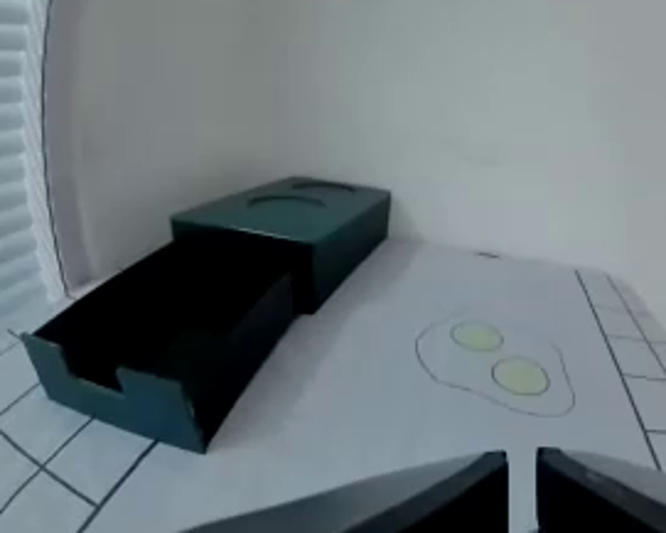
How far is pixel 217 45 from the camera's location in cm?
49.3

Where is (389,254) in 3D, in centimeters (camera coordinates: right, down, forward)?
(7.0, -1.6, 47.9)

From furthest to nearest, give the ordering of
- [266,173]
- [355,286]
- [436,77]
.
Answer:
1. [266,173]
2. [436,77]
3. [355,286]

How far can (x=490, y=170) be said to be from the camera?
0.454 metres

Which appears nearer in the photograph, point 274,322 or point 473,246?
point 274,322

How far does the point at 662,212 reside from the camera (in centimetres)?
36.5

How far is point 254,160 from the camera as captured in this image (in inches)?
22.90

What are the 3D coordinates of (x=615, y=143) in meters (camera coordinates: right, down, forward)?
(0.349, -0.172, 0.371)

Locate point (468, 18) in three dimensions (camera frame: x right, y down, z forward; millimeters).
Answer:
(142, -320, 405)

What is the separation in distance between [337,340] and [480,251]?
28.5 centimetres

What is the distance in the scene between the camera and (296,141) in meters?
0.549

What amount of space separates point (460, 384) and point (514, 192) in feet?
1.024

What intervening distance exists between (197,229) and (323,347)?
0.516ft

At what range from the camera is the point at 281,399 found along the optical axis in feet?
0.815

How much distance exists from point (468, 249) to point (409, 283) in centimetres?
15.0

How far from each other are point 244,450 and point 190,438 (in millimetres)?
30

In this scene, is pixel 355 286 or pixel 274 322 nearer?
pixel 274 322

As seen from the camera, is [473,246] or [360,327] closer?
[360,327]

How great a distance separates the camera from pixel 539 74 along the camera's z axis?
38.9 cm

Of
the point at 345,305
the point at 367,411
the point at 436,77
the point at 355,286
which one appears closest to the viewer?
the point at 367,411

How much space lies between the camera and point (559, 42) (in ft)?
1.202

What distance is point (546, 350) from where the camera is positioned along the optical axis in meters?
0.278

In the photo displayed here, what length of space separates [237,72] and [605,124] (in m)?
0.517
